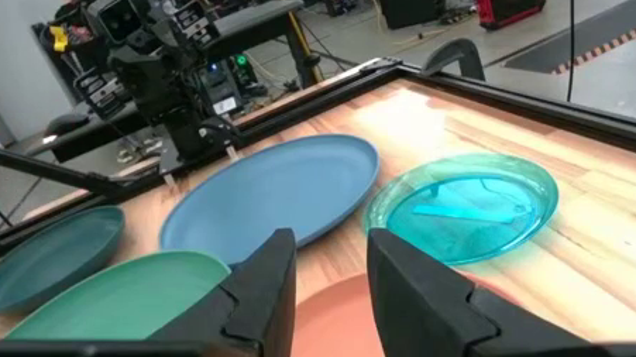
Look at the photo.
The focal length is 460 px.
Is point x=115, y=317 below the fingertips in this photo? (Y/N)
Y

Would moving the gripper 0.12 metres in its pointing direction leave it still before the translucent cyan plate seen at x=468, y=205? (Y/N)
Y

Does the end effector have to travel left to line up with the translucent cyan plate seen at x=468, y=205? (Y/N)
N

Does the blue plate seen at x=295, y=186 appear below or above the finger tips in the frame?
above

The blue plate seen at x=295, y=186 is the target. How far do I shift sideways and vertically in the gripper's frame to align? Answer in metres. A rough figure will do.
left 0.01 metres and down 0.15 metres

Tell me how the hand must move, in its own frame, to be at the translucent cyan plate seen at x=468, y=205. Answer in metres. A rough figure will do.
right 0.14 metres, down 0.11 metres and forward 0.26 metres

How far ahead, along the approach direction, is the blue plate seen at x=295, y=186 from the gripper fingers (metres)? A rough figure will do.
0.40 metres

